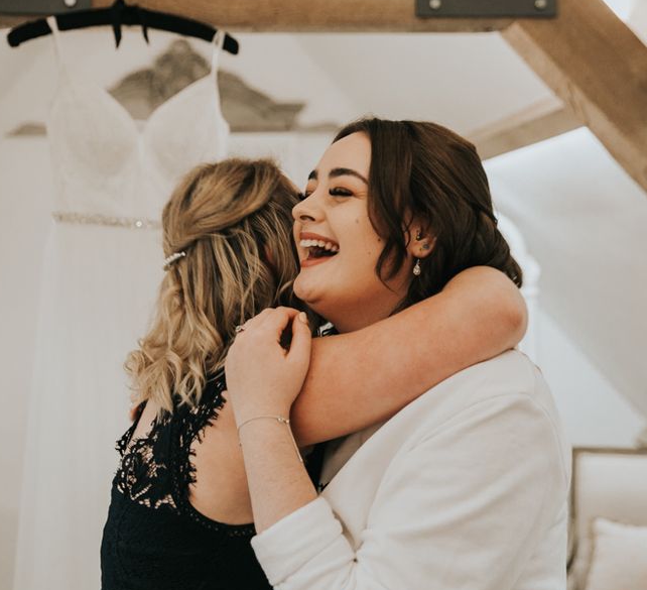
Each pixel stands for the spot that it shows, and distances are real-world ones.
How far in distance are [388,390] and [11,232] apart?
315 cm

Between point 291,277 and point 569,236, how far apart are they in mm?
2282

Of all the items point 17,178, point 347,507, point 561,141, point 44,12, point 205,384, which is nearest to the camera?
point 347,507

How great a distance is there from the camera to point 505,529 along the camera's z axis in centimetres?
93

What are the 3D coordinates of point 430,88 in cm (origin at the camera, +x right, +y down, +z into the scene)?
(43, -82, 317)

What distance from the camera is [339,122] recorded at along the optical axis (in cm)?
400

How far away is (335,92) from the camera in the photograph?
398 cm

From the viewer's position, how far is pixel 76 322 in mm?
1921

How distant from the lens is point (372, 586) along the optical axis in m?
0.92

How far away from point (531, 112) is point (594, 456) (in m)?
1.35

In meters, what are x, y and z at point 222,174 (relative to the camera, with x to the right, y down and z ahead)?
(-0.18, -0.21, 1.40)

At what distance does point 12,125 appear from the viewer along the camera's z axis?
12.4 ft

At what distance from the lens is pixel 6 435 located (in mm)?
3742

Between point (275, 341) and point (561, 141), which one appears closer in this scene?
point (275, 341)

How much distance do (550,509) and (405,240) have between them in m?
0.44

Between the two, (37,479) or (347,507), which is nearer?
(347,507)

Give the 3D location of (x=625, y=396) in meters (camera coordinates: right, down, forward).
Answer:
(1.59, 0.54, 4.23)

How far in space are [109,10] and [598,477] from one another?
241 centimetres

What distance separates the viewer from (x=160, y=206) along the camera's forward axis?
1.92 meters

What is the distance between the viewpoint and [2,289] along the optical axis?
3742 millimetres

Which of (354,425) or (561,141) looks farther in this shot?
(561,141)

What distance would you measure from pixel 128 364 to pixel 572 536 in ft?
6.86

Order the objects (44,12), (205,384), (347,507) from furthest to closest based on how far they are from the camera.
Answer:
(44,12) > (205,384) > (347,507)
